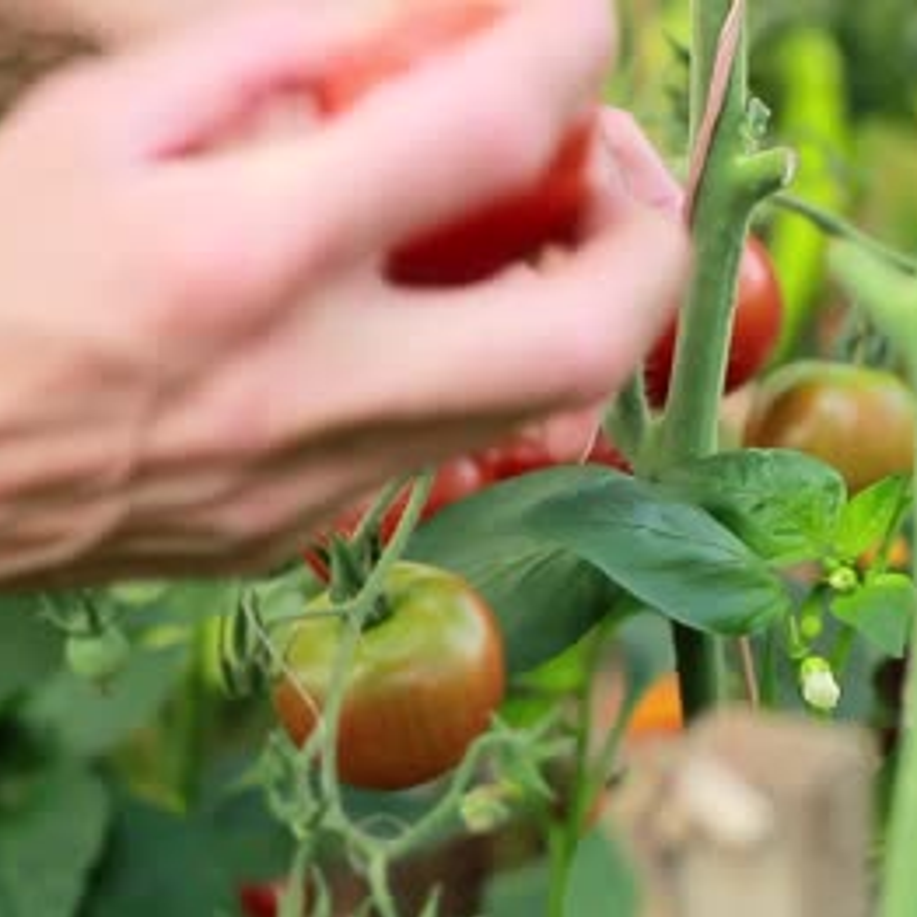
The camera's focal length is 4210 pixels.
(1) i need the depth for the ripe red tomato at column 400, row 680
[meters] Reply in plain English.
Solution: The distance between the lens and the ripe red tomato at column 400, row 680 is 1.089 m.
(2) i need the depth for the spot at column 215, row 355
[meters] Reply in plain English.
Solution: The distance between the lens and the spot at column 215, row 355 is 0.860 m.
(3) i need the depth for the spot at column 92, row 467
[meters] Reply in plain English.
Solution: The distance between the lens and the spot at column 92, row 467 is 0.884 m.
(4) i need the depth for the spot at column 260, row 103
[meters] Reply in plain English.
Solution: The distance between the lens and the spot at column 260, row 103 is 0.888 m.
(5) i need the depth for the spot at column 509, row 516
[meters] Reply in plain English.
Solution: The distance between the lens and the spot at column 509, row 516 is 1.105 m.
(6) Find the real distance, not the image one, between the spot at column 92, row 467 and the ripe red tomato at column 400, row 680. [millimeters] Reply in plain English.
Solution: The real-world distance between the spot at column 92, row 467 and the ripe red tomato at column 400, row 680 is approximately 226 mm.
